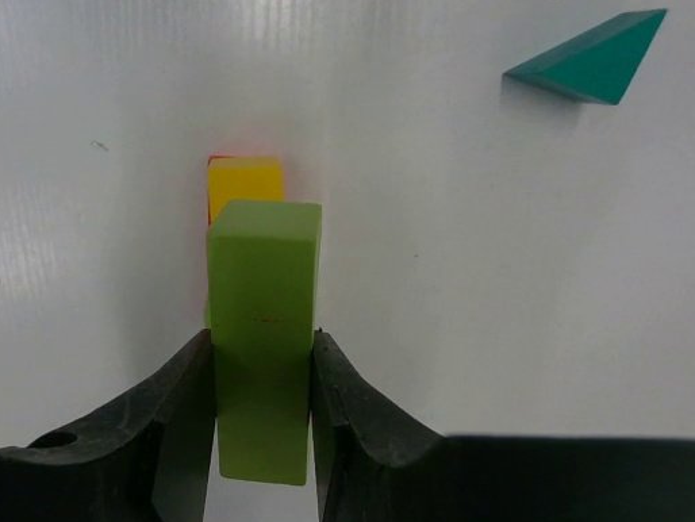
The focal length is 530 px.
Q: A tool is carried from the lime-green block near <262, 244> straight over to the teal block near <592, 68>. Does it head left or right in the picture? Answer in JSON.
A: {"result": "right"}
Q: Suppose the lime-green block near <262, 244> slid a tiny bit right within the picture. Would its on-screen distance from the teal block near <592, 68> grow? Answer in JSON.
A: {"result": "no"}
